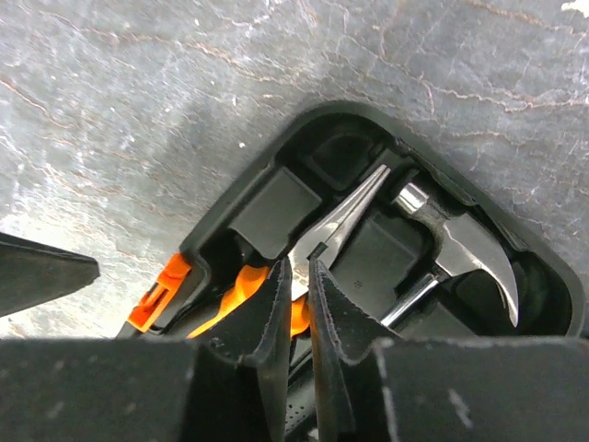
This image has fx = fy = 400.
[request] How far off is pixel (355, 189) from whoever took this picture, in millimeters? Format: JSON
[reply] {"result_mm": 171}
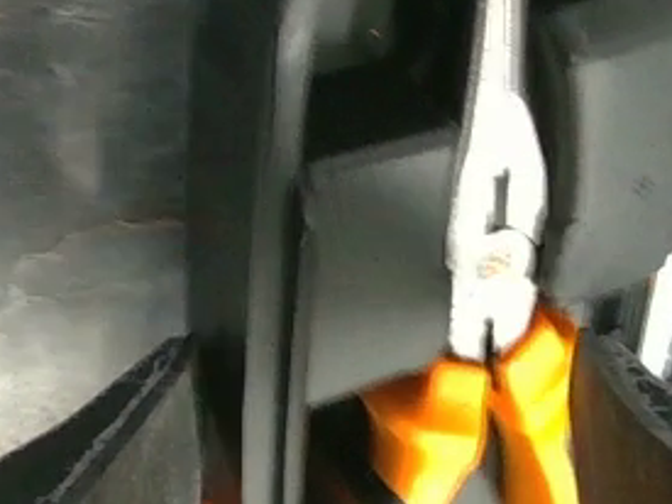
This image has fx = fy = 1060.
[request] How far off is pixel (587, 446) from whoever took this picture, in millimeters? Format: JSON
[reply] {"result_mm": 136}
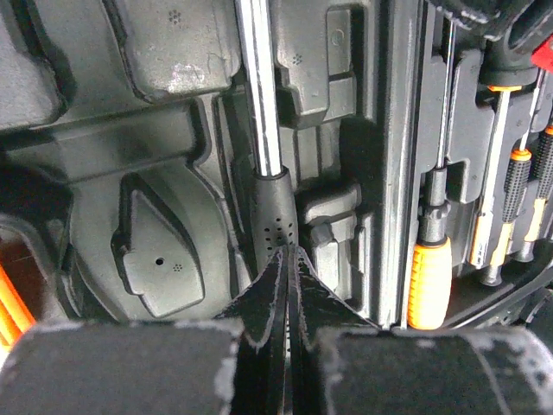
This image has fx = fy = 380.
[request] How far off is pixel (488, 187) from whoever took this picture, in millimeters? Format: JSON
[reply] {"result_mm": 193}
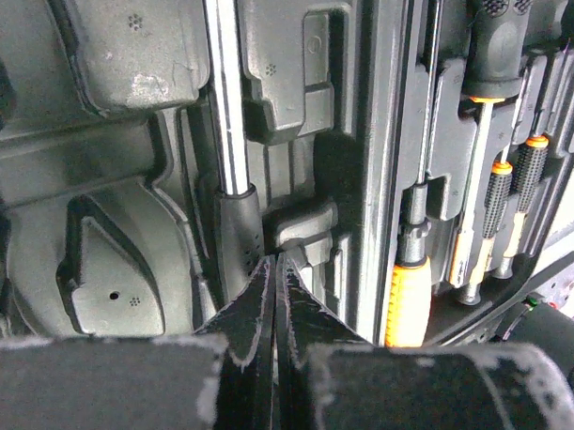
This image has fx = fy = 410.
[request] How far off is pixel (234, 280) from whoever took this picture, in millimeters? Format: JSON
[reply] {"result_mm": 150}
